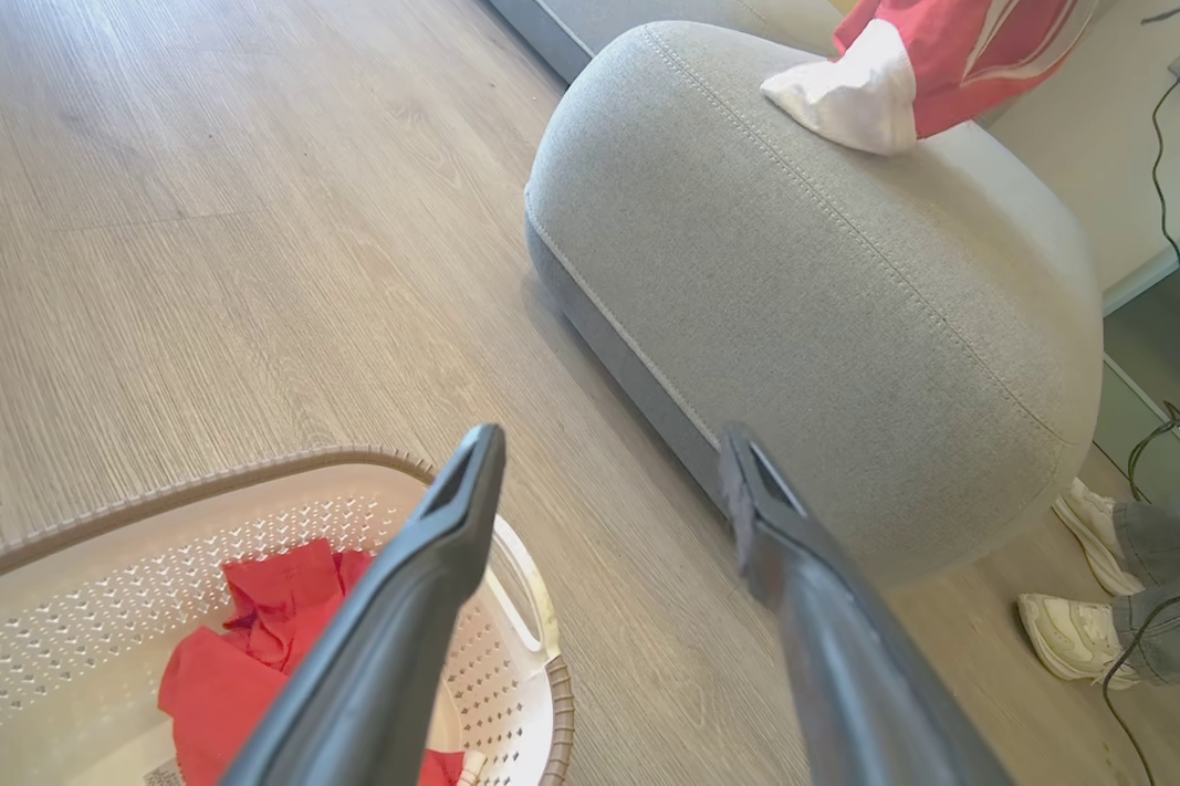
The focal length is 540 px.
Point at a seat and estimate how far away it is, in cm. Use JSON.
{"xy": [808, 265], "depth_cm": 43.4}
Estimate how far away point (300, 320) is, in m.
0.54
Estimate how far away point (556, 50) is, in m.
1.06
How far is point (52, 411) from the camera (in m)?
0.39
